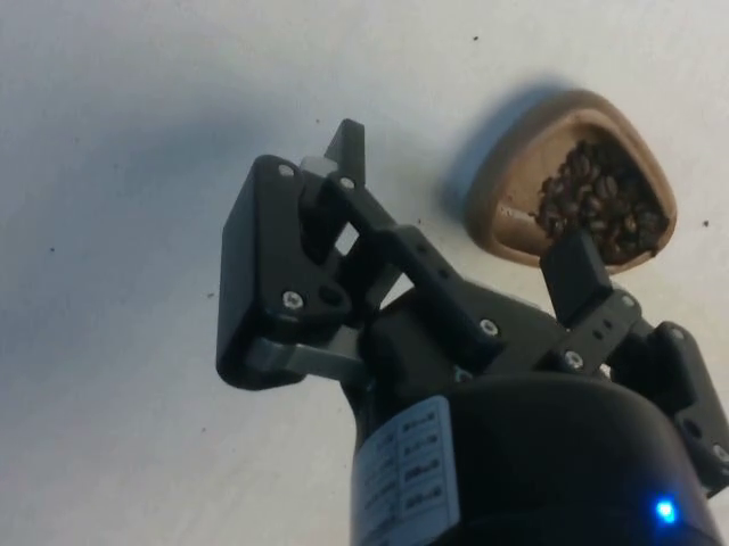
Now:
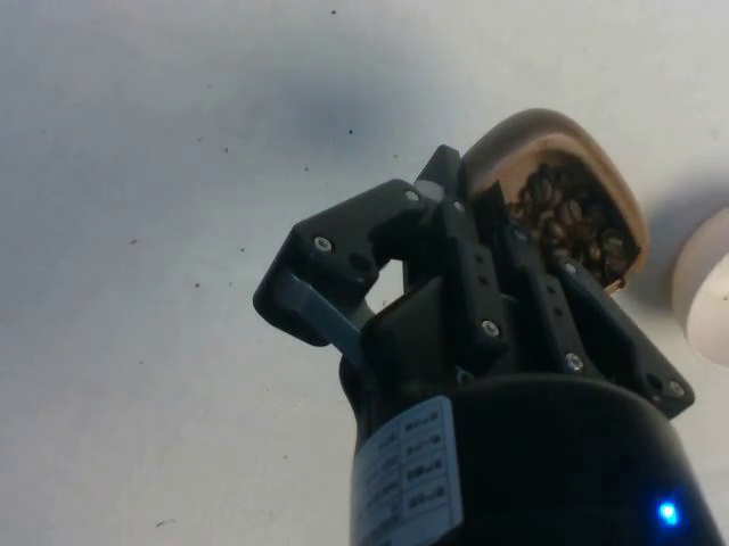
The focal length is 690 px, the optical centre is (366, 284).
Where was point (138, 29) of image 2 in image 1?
[241, 46]
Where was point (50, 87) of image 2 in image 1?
[128, 111]
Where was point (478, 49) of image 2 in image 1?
[648, 90]
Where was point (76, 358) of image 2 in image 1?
[125, 423]
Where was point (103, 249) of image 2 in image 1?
[169, 303]
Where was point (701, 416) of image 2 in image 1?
out of view
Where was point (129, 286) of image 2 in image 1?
[195, 345]
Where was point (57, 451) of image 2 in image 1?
[93, 522]
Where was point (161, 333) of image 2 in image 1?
[225, 400]
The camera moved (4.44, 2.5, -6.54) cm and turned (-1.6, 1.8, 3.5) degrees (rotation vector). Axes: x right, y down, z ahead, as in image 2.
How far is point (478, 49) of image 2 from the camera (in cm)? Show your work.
Same point in image 1: (648, 90)
Lens distortion: small
Corrected for the turn = (648, 90) rotated by (1.6, -1.8, -3.5) degrees = (612, 55)
Shift in x = 612 − 478 = 134 px
Pixels from centre = 612 − 366 = 246 px
Depth = (focal length × move right − pixels from centre × move ahead) ÷ shift = (690 × 4.44 − 246 × (-6.54)) ÷ 134 = (3063.6 − (-1608.84)) ÷ 134 = 4672.44 ÷ 134 = 34.9 cm
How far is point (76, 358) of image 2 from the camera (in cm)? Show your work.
Same point in image 1: (125, 423)
Lens distortion: small
Corrected for the turn = (125, 423) rotated by (1.6, -1.8, -3.5) degrees = (110, 420)
Shift in y = 420 − 358 = 62 px
Pixels from centre = 420 − 284 = 136 px
Depth = (focal length × move down − pixels from centre × move ahead) ÷ shift = (690 × 2.5 − 136 × (-6.54)) ÷ 62 = (1725 − (-889.44)) ÷ 62 = 2614.44 ÷ 62 = 42.2 cm
